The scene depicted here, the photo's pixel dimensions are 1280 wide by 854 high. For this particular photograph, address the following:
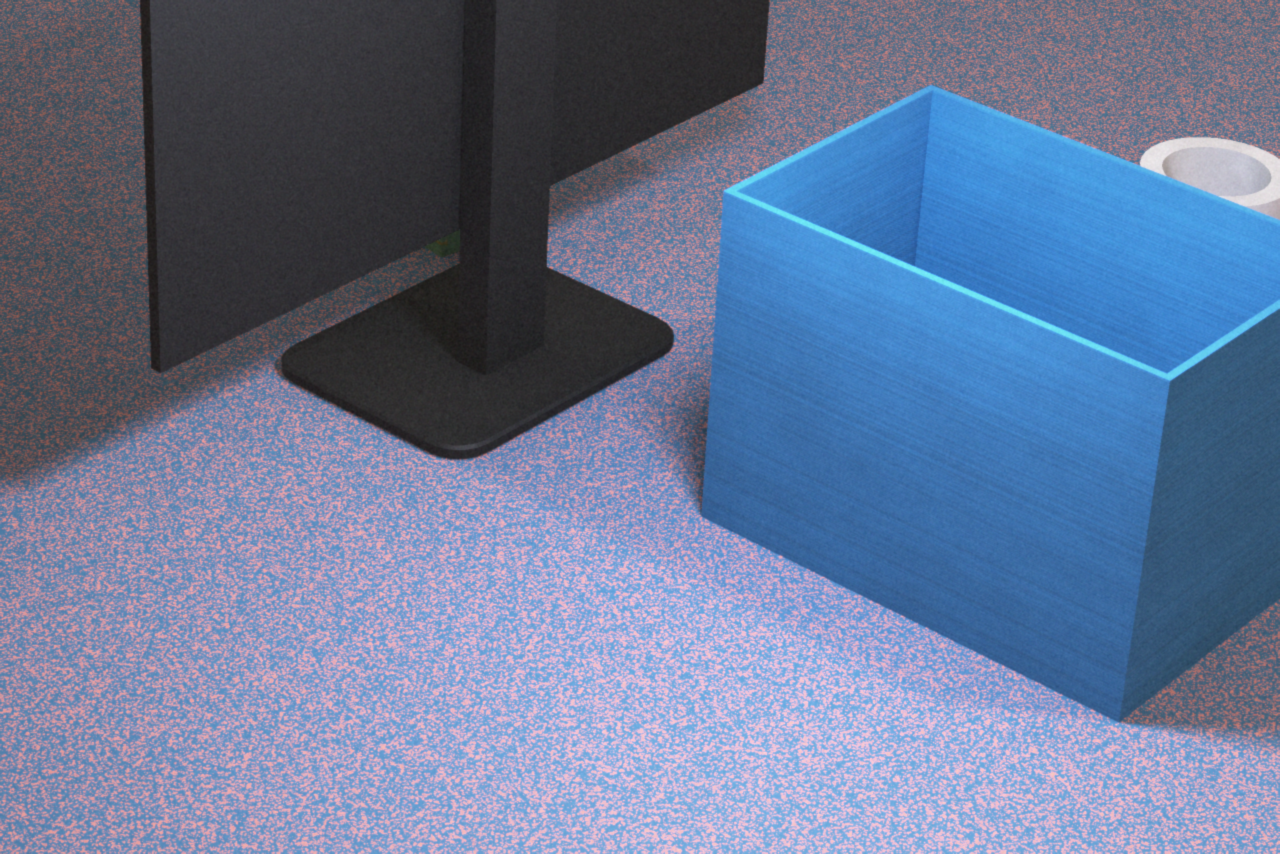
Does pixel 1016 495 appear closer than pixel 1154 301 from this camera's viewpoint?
Yes

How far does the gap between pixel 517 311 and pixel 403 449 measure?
12.7cm

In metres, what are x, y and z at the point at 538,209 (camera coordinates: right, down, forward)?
(-0.064, -0.136, 2.132)

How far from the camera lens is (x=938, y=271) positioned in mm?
2109

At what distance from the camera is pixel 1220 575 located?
75.46 inches

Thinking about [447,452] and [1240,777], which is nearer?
[1240,777]

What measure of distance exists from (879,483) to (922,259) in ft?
0.75

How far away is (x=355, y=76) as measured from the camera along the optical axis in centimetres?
198.8

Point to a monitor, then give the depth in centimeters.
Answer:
(400, 163), 205.1 centimeters

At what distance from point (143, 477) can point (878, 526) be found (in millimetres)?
449

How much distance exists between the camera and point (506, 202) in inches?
82.80

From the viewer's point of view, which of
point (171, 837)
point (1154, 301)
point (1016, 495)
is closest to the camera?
point (171, 837)

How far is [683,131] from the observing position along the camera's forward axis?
249.0cm

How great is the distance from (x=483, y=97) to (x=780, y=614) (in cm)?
36.9

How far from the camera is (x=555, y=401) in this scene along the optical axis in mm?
2132

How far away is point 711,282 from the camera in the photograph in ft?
7.53

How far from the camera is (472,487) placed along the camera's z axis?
2.06m

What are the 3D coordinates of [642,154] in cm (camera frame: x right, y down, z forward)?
(0.2, -19.7, 245.5)
